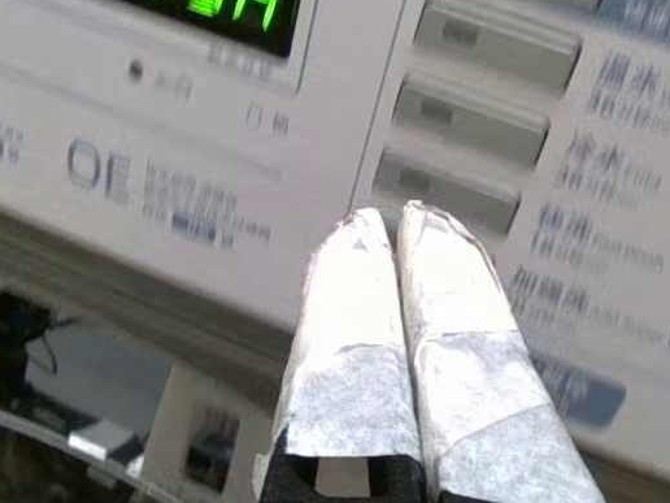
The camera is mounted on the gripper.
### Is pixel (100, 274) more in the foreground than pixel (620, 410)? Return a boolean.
false

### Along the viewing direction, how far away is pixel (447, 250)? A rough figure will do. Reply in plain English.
Maybe 0.11 meters.

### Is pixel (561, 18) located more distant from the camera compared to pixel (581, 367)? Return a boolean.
false

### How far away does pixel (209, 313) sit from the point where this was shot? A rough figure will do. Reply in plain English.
It's roughly 0.20 meters from the lens.

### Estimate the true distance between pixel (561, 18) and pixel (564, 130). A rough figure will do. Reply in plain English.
Approximately 0.02 meters.

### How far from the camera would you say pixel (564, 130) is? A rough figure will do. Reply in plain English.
It's roughly 0.15 meters from the lens.

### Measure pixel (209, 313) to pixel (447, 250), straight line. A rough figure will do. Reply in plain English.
It comes to 0.10 meters.

